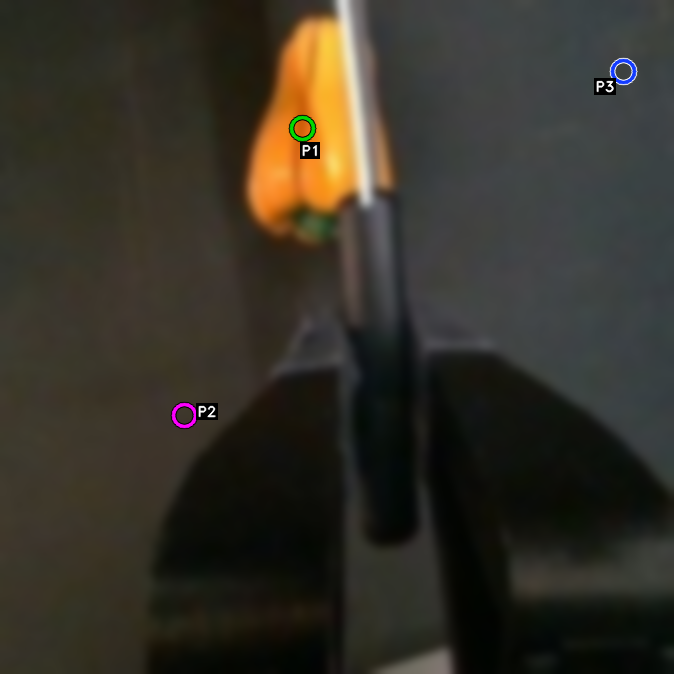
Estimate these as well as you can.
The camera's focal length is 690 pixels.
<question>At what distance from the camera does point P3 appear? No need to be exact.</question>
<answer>26 centimeters</answer>
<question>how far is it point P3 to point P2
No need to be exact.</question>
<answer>21 centimeters</answer>
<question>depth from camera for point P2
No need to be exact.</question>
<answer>29 centimeters</answer>
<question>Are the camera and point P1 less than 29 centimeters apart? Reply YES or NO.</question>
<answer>YES</answer>
